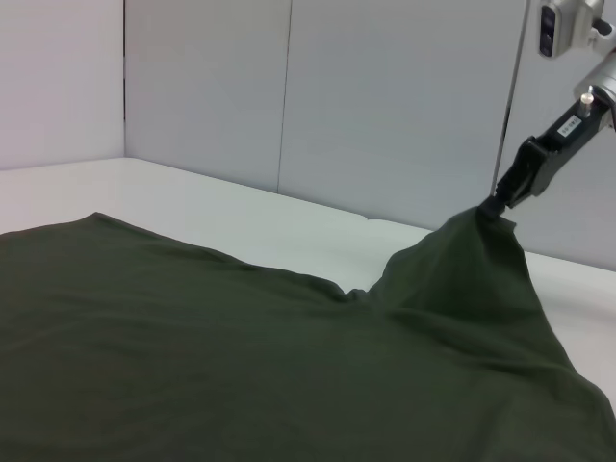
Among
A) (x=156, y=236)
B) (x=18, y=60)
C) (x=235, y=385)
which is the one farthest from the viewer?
(x=18, y=60)

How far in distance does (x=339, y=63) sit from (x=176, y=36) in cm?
32.6

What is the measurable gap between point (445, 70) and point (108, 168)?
0.61 metres

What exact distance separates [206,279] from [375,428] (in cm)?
28.3

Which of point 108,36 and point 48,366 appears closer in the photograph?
point 48,366

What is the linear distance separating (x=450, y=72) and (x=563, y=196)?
0.23 m

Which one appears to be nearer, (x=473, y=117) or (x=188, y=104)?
(x=473, y=117)

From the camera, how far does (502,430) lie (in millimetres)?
406

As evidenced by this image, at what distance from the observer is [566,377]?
0.47 metres

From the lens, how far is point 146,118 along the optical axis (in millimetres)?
1131

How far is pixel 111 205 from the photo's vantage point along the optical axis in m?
0.85

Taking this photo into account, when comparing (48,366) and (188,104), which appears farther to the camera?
(188,104)

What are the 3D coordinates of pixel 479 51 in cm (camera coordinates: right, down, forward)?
(24.2, -24.9, 80.3)

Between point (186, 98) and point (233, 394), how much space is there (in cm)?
76.5

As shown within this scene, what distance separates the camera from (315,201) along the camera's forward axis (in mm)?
994

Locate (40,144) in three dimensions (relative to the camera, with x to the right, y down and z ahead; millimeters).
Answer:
(-450, -156, 1024)

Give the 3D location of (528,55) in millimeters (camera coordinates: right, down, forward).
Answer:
(297, -235, 775)

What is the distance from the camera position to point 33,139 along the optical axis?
1.01 m

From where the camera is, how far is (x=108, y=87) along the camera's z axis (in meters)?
1.10

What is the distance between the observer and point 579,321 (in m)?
0.61

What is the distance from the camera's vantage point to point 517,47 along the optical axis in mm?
780

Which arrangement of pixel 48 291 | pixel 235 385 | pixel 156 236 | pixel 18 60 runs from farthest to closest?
pixel 18 60 > pixel 156 236 > pixel 48 291 > pixel 235 385

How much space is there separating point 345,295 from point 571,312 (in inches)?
9.68
